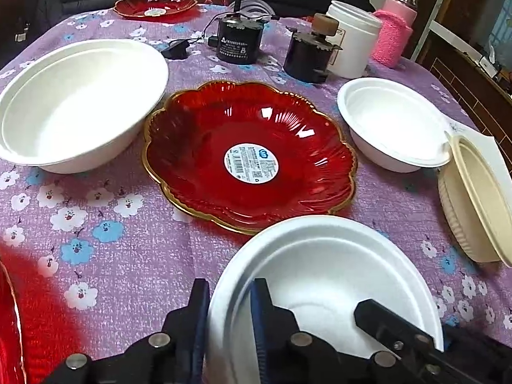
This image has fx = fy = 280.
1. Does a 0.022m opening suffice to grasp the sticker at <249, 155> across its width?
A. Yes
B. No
B. No
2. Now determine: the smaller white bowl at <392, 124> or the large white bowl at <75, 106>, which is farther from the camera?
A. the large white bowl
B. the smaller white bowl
B. the smaller white bowl
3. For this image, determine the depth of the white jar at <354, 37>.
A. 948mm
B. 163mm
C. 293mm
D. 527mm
C. 293mm
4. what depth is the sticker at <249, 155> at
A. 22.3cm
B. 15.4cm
A. 22.3cm
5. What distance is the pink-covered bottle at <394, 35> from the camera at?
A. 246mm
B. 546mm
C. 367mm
C. 367mm
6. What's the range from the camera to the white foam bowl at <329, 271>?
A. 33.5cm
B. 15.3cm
B. 15.3cm
